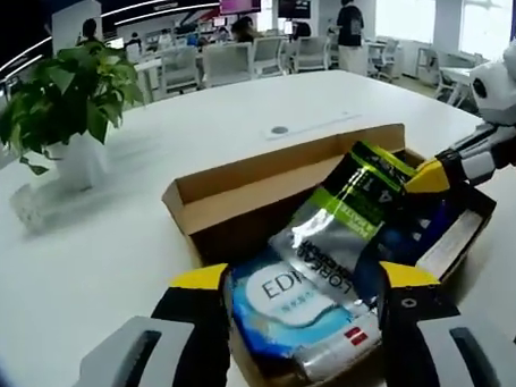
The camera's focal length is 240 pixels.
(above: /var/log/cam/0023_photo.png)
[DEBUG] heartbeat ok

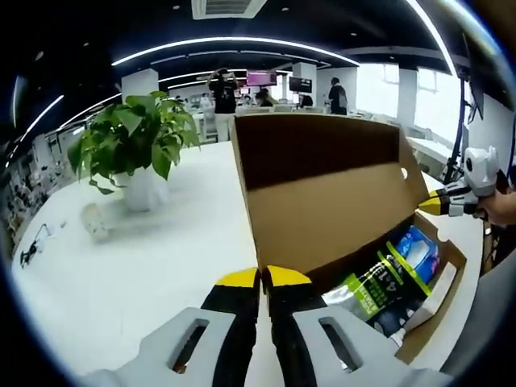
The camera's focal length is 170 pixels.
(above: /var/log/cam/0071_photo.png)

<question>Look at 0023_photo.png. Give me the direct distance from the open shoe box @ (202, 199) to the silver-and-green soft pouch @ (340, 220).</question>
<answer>About 20.6 centimetres apart.</answer>
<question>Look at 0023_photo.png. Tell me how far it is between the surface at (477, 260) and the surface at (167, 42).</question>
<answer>~631.3 centimetres</answer>
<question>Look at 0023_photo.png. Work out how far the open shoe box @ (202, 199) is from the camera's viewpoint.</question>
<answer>34.5 centimetres from the camera.</answer>
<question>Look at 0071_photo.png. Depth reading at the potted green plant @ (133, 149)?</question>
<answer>The camera is 26.1 centimetres from the potted green plant @ (133, 149).</answer>
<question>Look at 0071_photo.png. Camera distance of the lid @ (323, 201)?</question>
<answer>20.5 centimetres.</answer>
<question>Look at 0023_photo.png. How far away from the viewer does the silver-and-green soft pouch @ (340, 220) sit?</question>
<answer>Approximately 21.5 centimetres.</answer>
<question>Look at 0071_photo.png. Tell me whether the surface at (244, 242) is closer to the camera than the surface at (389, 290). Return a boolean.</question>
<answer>false</answer>
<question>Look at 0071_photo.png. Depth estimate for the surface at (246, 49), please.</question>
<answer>388.2 centimetres or so.</answer>
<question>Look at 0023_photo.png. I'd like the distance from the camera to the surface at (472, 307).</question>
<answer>Close to 16.4 centimetres.</answer>
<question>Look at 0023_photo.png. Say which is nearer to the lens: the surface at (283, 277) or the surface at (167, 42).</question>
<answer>That would be the surface at (283, 277).</answer>
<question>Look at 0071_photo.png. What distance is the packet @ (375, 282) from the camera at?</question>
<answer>Roughly 16.1 centimetres from the viewpoint.</answer>
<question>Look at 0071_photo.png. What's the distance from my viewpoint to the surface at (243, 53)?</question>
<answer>About 411.1 centimetres from the camera.</answer>
